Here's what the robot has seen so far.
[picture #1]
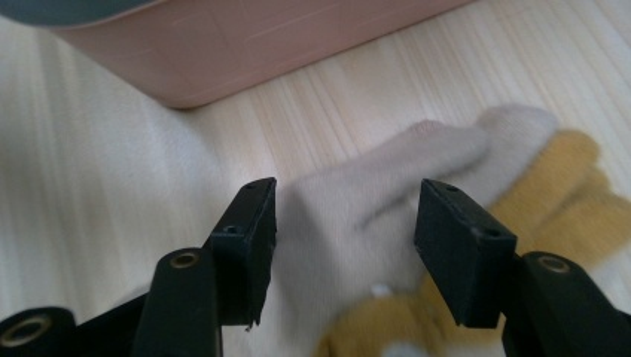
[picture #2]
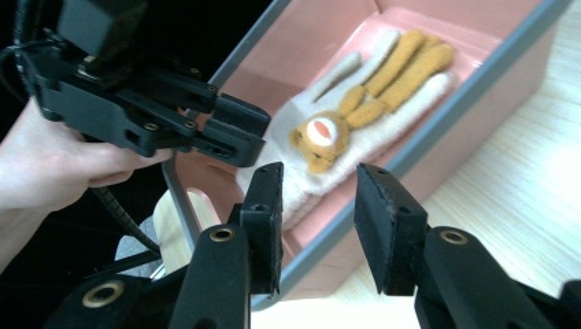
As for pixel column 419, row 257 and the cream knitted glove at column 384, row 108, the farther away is the cream knitted glove at column 384, row 108.
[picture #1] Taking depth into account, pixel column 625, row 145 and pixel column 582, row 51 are 5 centimetres apart.
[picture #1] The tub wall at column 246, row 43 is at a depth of 12 centimetres.
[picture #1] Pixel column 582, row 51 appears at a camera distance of 16 centimetres.
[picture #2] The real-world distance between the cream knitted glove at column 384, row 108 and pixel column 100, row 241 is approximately 140 centimetres.
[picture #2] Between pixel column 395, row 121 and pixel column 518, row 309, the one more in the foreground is pixel column 518, row 309.
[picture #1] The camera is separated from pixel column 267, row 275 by 9 centimetres.
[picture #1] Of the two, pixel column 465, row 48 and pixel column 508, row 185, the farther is pixel column 465, row 48.
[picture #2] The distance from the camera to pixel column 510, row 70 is 15 centimetres.
